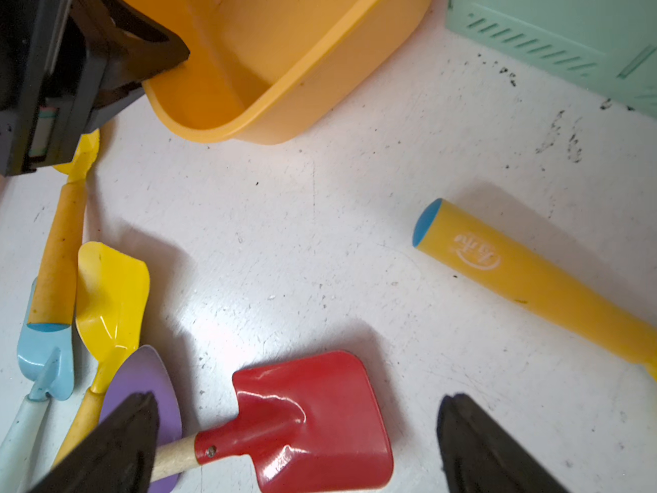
- If something were placed exactly halfway between the yellow shovel at (571, 296) and the red shovel at (308, 422), would it appear to the left of the yellow shovel at (571, 296)?
- Yes
- Were the red shovel at (308, 422) swapped with the yellow shovel at (571, 296), would the red shovel at (308, 422) move toward the left side of the frame?
- No
- If you slide a sheet of paper down over the printed photo from its top edge, which of the yellow shovel at (571, 296) or the red shovel at (308, 422) gets hidden first?
- The yellow shovel
